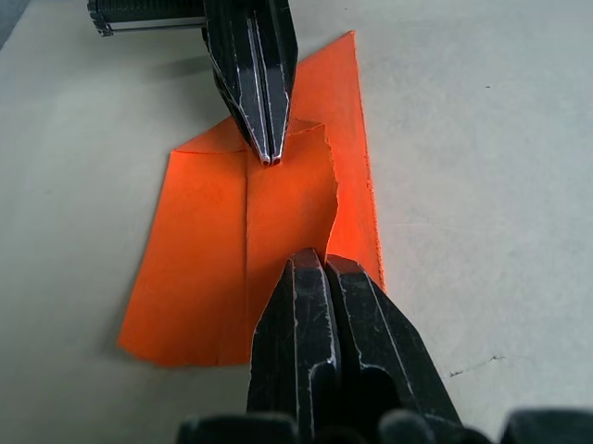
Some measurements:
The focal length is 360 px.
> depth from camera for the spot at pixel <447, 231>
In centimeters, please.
10.8 cm.
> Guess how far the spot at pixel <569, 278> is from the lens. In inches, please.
3.8 in.
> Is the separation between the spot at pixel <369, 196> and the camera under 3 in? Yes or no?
No.
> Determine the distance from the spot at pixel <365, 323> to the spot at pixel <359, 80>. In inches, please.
4.4 in.
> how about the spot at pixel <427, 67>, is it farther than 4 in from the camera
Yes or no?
Yes.
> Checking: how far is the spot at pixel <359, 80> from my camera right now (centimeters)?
14.7 cm.
